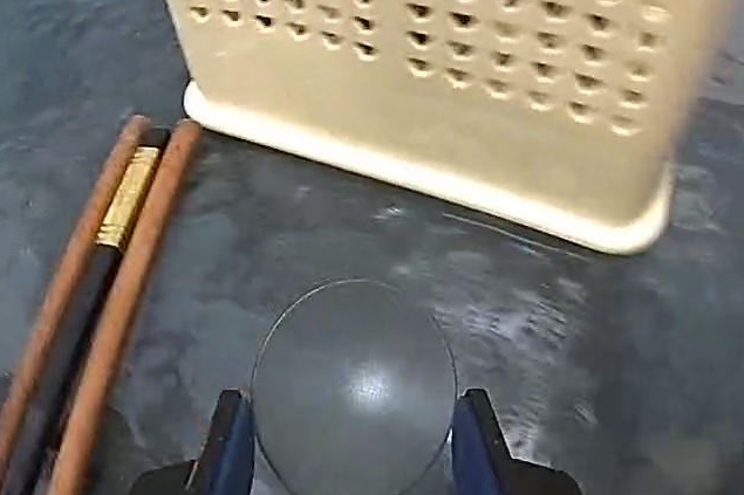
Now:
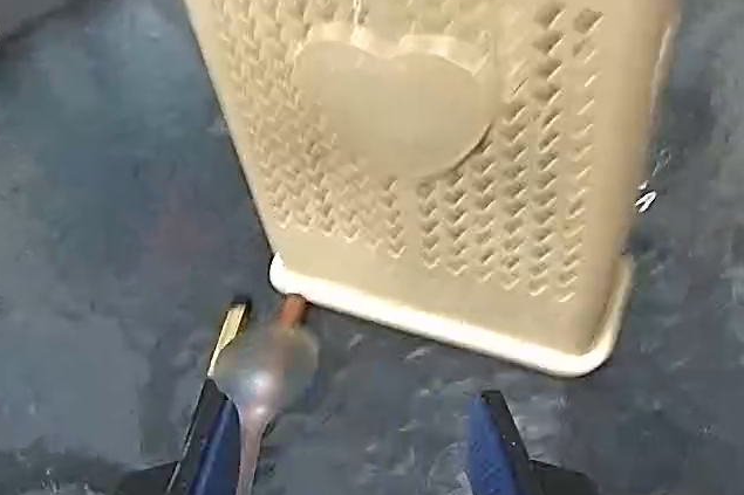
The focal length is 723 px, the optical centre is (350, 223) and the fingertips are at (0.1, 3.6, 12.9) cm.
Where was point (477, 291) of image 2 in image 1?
[488, 117]
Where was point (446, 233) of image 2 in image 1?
[450, 18]
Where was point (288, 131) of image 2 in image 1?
out of view
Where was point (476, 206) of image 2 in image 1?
out of view
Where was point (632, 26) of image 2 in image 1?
out of view
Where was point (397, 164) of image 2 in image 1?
out of view
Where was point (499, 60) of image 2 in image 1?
out of view
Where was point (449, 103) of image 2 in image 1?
out of view
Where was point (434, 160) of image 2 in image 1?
out of view
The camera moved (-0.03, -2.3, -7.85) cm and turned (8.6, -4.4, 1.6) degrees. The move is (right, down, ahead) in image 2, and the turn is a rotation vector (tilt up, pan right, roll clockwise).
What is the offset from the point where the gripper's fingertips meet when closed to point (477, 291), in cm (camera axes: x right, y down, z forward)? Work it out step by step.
Same point in image 1: (488, 117)
Lens distortion: small
Without the rotation = (488, 117) rotated by (-8.6, 4.4, -1.6) degrees = (543, 221)
Shift in y = 221 - 291 = -70 px
Pixels from centre = 221 - 223 = -2 px
Depth = (focal length * move down - pixels from centre * move ahead) / shift = (723 * (-2.3) - (-2) * (-7.85)) / (-70) = (-1662.9 - 15.7) / (-70) = -1678.6 / (-70) = 24.0 cm
Right of the camera = (x - centre x) * depth / focal length = (477 - 350) * 24.0 / 723 = 4.2 cm
Down from the camera = (y - centre y) * depth / focal length = (291 - 223) * 24.0 / 723 = 2.3 cm
From the fingertips = (right, down, depth) - fingertips = (4.2, 2.3, 24.0) - (0.1, 3.6, 12.9) = (4.1, -1.3, 11.1) cm
Would the fingertips close on that exact spot? no
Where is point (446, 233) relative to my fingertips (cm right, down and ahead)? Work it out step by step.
Same point in image 1: (450, 18)
Lens distortion: small
Without the rotation = (450, 18) rotated by (-8.6, 4.4, -1.6) degrees = (499, 126)
Shift in y = 126 - 233 = -107 px
Pixels from centre = 126 - 223 = -97 px
Depth = (focal length * move down - pixels from centre * move ahead) / shift = (723 * (-2.3) - (-97) * (-7.85)) / (-107) = (-1662.9 - 761.45) / (-107) = -2424.35 / (-107) = 22.7 cm
Right of the camera = (x - centre x) * depth / focal length = (446 - 350) * 22.7 / 723 = 3.0 cm
Down from the camera = (y - centre y) * depth / focal length = (233 - 223) * 22.7 / 723 = 0.3 cm
From the fingertips = (right, down, depth) - fingertips = (3.0, 0.3, 22.7) - (0.1, 3.6, 12.9) = (2.9, -3.3, 9.8) cm
Would the fingertips close on that exact spot? no
